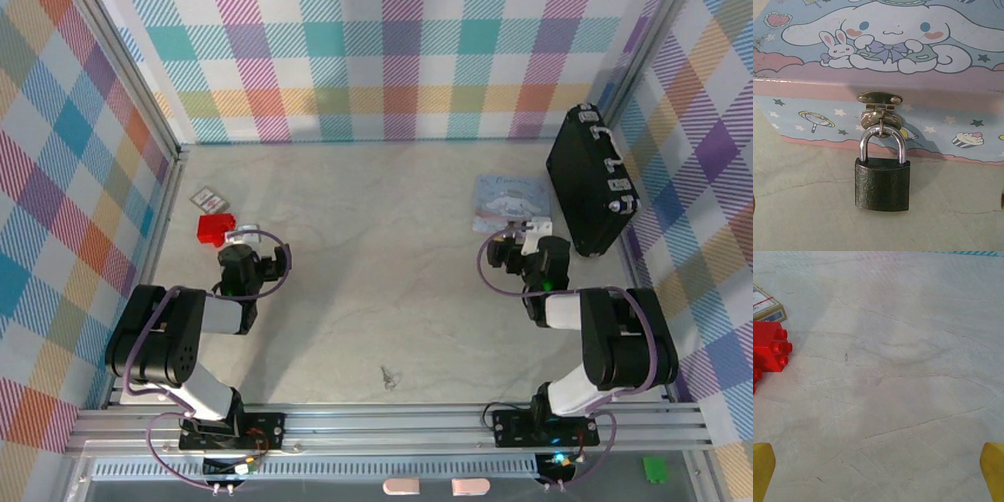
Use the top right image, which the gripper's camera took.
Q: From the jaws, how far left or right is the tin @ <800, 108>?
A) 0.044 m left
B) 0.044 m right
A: A
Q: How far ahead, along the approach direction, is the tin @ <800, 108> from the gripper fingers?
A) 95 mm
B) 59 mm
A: B
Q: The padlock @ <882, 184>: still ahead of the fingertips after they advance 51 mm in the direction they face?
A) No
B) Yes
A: A
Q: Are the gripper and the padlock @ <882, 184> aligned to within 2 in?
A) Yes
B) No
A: A
